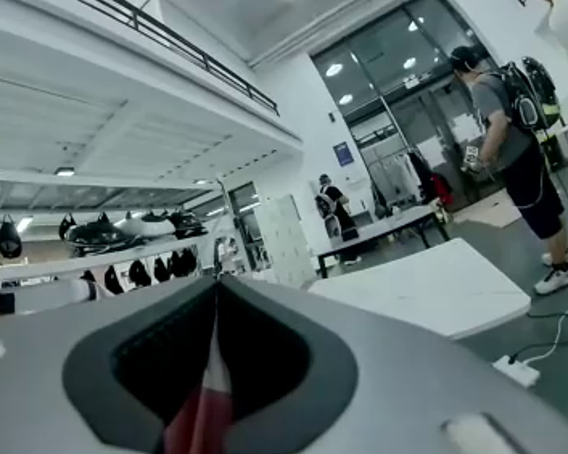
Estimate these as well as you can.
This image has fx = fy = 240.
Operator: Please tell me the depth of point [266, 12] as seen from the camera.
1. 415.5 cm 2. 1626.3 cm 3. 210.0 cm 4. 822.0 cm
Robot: 1.
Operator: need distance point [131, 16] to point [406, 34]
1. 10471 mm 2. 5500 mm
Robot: 2.
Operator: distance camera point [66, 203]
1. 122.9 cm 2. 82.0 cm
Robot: 1.
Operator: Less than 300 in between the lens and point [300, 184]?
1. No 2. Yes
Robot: 2.
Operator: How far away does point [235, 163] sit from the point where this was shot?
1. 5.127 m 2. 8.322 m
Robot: 1.
